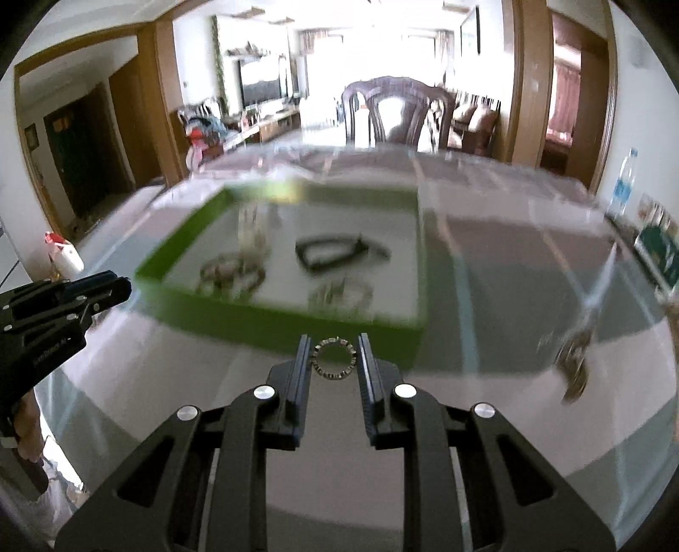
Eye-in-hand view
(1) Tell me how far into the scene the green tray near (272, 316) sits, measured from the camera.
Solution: ~7.2 inches
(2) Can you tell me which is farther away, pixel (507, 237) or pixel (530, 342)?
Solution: Pixel (507, 237)
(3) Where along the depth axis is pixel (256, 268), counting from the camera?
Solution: ~12.2 inches
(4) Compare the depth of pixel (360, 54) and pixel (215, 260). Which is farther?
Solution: Pixel (360, 54)
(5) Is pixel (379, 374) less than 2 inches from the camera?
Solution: Nope
